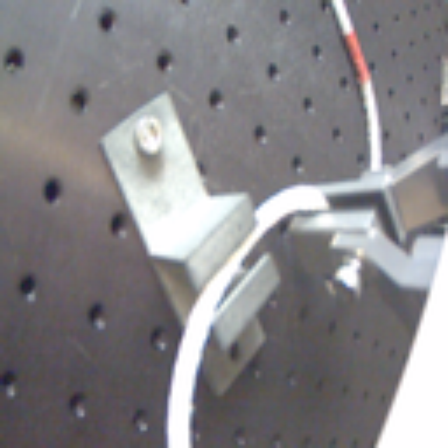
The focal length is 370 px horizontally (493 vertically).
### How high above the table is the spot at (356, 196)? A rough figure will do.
Around 5cm.

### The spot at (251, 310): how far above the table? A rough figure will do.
Around 3cm.

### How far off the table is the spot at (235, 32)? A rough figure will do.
Around 0cm.

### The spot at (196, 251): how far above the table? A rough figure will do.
Around 3cm.

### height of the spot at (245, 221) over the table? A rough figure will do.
Around 3cm.

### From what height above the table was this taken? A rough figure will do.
Around 12cm.

